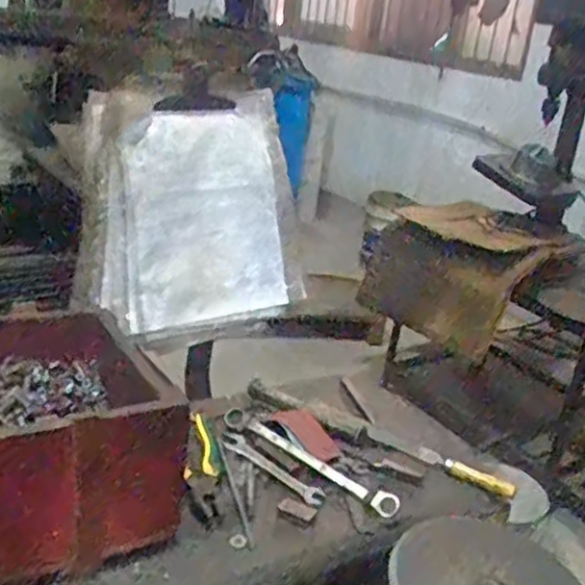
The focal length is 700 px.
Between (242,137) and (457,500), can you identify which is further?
(242,137)

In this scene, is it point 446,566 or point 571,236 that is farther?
point 571,236

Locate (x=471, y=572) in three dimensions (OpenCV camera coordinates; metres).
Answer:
(0.172, 0.267, 0.668)

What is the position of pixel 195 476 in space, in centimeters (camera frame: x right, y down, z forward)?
(-10.7, 20.3, 77.5)

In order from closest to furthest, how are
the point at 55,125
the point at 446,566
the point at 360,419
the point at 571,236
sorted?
the point at 446,566, the point at 571,236, the point at 360,419, the point at 55,125

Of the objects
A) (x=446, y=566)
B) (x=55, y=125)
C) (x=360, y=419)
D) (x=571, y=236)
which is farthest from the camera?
(x=55, y=125)

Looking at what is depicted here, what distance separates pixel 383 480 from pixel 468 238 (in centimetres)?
34.7

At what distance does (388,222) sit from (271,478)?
0.400 metres

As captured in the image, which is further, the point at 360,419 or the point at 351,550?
the point at 360,419

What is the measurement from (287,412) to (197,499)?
200mm

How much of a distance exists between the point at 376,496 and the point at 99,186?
20.18 inches

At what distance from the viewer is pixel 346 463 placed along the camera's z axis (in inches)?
33.87

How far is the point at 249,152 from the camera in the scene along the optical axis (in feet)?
3.326

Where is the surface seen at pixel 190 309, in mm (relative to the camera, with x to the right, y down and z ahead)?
(-142, 23, 966)

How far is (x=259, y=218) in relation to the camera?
103.0 cm

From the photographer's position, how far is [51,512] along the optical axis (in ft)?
2.250

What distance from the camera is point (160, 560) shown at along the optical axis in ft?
2.305

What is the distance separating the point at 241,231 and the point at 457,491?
1.528 ft

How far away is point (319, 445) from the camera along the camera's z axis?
2.895 feet

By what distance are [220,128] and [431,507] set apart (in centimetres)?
58.4

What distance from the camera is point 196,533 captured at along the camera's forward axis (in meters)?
0.725

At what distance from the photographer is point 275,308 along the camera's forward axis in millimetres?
1011

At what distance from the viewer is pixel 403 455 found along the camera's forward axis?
0.876 metres
